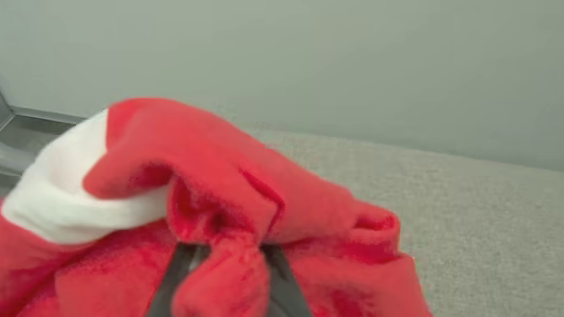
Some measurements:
What is the distance between the camera and the spot at x=432, y=273?
Answer:
Looks like 21.3 cm.
Which one is farther, camera-wise: the spot at x=433, y=113 or the spot at x=533, y=206?
Answer:
the spot at x=433, y=113
What depth would a depth sensor at the camera report for the spot at x=461, y=54?
Answer:
Roughly 51.9 cm.
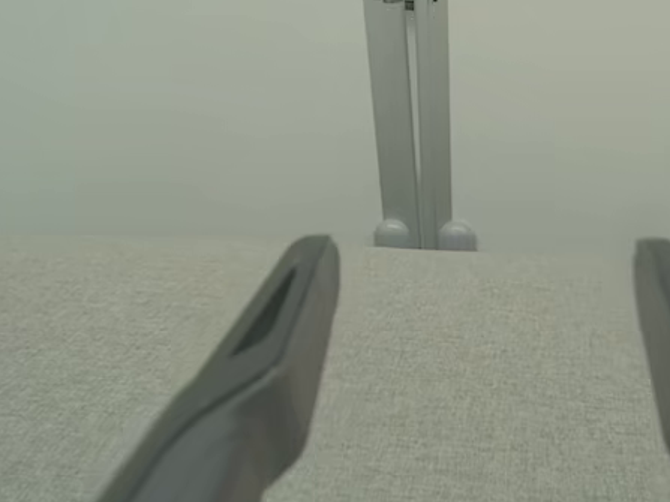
What is the distance between the camera and the spot at x=225, y=255?
Answer:
Looks like 48.4 cm.
Which one is farther, camera-wise: the spot at x=185, y=345 or the spot at x=406, y=32?
Answer:
the spot at x=406, y=32
What depth would a depth sensor at the camera report for the spot at x=465, y=80?
Answer:
Roughly 67.9 cm.
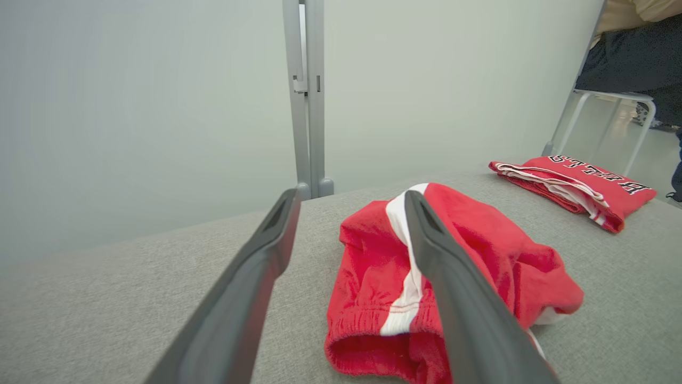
What is the distance between the camera and the spot at x=233, y=62?
Answer:
Looks like 49.6 cm.
Which one is farther, camera-wise: the spot at x=379, y=252 or the spot at x=591, y=62?
Answer:
the spot at x=591, y=62
What depth would a depth sensor at the camera report for the spot at x=330, y=290?
Answer:
Roughly 23.5 cm.
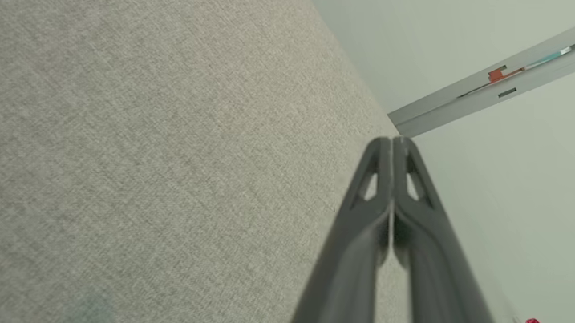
What is the distance between the camera and the spot at x=524, y=230?
Answer:
Looks like 82.3 cm.
Which one is farther, camera-wise: the spot at x=240, y=140 or the spot at x=41, y=143?
Answer:
the spot at x=240, y=140
What depth would a depth sensor at the camera report for the spot at x=184, y=96?
Answer:
Roughly 22.3 cm.
